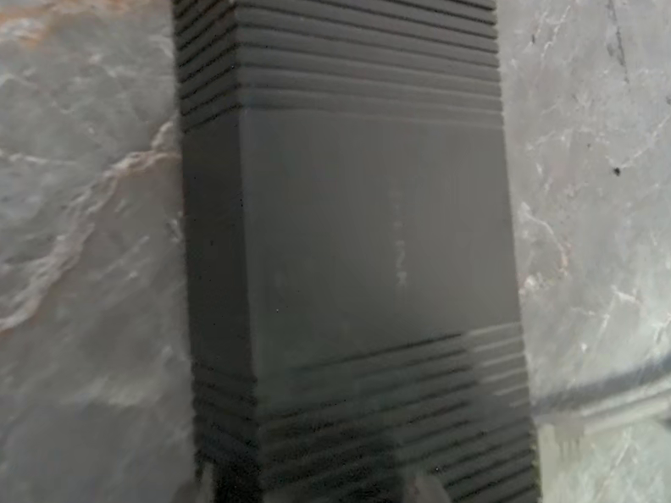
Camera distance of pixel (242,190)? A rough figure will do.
about 9 cm

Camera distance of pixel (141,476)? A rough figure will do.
about 10 cm

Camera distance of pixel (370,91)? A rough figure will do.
about 10 cm

